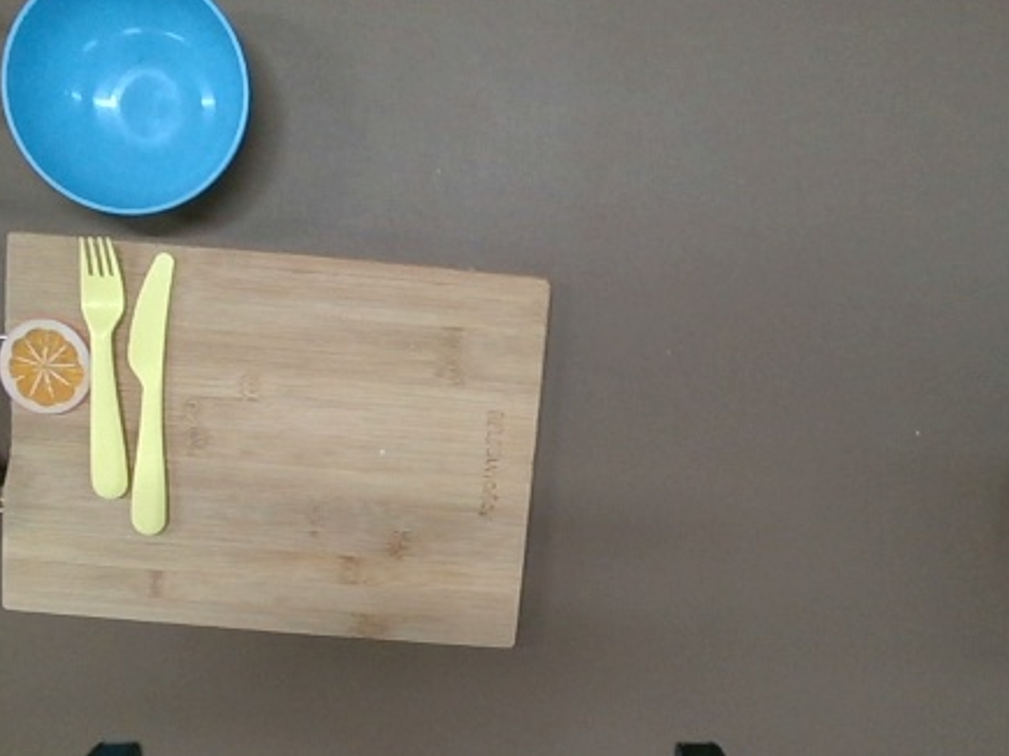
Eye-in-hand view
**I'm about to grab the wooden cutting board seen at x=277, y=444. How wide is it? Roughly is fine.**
32 centimetres

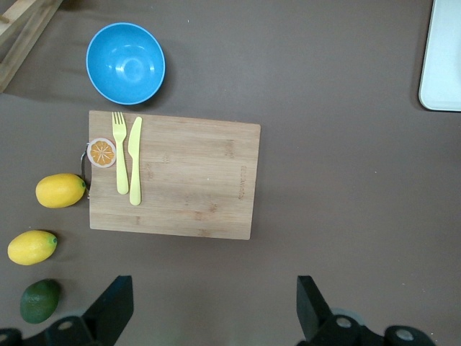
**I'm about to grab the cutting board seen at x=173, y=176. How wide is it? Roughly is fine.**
32 centimetres

